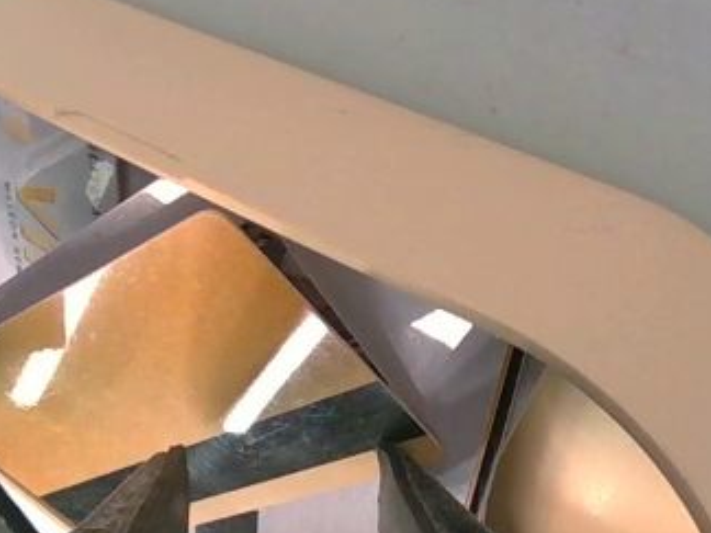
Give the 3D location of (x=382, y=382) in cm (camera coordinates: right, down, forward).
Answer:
(0.4, 1.7, 13.4)

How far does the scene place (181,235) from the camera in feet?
0.411

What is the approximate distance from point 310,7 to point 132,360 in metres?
0.062

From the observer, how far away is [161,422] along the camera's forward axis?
0.151 m

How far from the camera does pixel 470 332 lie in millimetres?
128

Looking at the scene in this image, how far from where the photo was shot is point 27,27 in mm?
156

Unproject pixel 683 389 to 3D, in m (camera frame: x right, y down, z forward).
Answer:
(0.034, 0.013, 0.100)

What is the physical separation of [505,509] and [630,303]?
0.060m

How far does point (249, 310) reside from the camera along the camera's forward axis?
0.131 metres

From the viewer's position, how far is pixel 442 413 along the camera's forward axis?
0.450 feet

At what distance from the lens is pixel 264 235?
123 mm

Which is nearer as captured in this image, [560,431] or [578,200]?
[578,200]

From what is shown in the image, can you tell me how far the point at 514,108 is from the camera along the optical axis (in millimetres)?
138

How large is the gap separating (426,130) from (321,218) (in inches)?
1.17

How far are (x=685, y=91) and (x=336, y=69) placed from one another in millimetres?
55

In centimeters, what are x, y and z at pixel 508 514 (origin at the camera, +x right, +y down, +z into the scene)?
(2.5, 4.1, 15.3)

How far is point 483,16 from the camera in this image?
5.34 inches

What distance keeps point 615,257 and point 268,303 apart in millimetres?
46

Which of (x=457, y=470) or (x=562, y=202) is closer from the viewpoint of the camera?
(x=562, y=202)

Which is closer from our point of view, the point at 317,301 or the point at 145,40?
the point at 317,301

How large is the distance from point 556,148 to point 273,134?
40 millimetres
